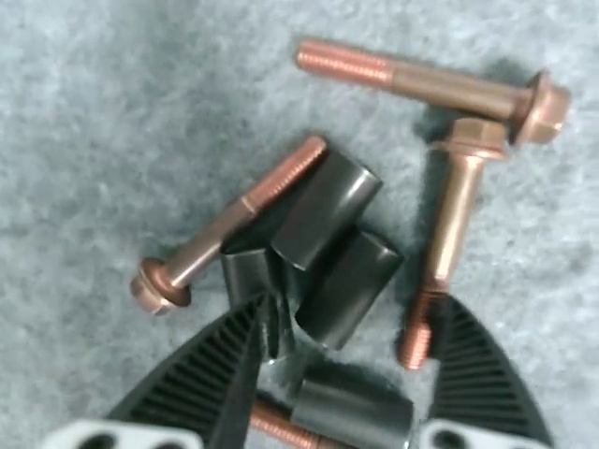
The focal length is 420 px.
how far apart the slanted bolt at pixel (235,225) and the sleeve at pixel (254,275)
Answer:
About 1.6 centimeters
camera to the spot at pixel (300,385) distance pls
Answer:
About 13.7 centimeters
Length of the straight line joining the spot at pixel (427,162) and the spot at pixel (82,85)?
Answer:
About 11.4 centimeters
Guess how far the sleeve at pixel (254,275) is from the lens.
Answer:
About 12.3 centimeters
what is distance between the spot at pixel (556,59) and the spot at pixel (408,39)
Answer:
About 4.1 centimeters
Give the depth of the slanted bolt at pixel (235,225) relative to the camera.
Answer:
About 12.7 centimeters
